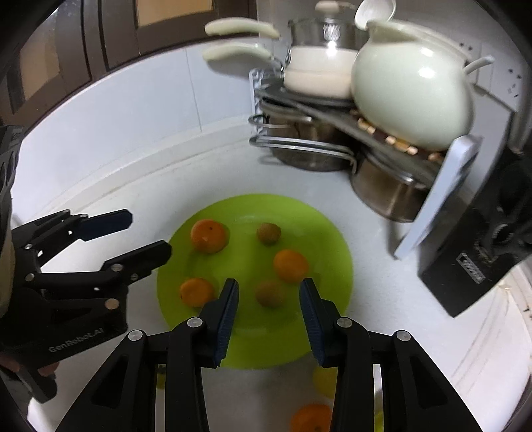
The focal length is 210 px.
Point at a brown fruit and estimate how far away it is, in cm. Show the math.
Pixel: (268, 233)
Edges: (258, 227), (278, 240)
Size in the image = sqrt((278 - 258)^2 + (240 - 227)^2) = 24 px
Actual size: about 2.7 cm
Distance from the camera = focal length * actual size / size in the image = 210 * 2.7 / 24 = 23.6 cm
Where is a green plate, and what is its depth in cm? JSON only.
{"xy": [266, 338], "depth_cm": 17.1}
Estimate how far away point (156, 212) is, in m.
0.307
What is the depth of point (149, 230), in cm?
28.0
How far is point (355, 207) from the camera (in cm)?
29.3
